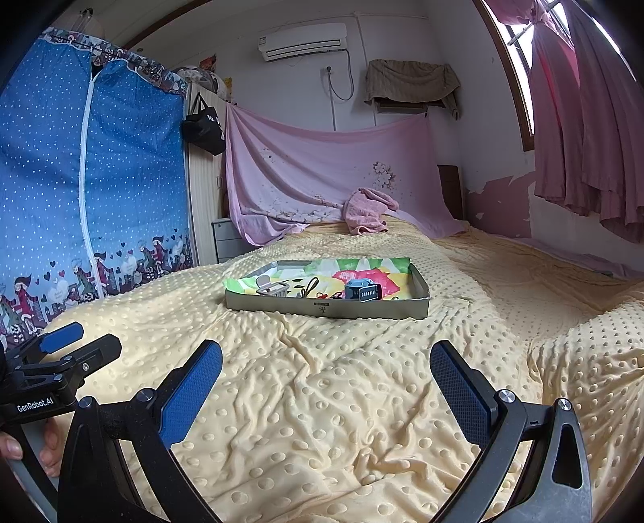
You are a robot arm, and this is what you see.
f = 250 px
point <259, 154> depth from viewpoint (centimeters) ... 173.9
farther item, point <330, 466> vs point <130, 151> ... point <130, 151>
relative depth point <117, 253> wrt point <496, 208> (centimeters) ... -52.4
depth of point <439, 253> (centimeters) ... 80.6
